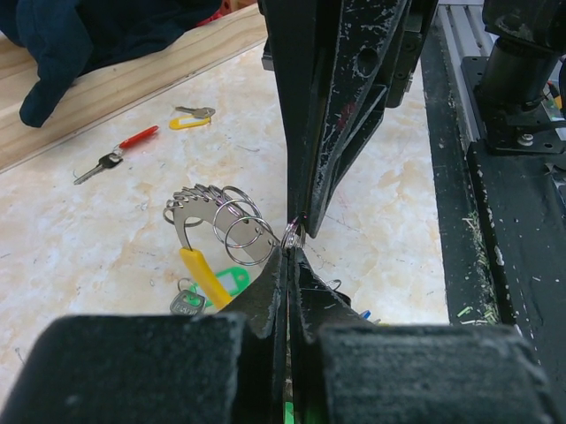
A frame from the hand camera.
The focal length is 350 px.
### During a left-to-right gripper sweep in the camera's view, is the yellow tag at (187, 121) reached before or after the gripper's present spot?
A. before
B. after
A

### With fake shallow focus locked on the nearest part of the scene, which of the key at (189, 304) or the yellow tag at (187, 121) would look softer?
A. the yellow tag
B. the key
A

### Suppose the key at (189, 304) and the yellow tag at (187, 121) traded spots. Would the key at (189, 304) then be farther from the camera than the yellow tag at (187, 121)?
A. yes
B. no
A

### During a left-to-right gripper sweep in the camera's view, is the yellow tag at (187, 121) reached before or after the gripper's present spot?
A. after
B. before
B

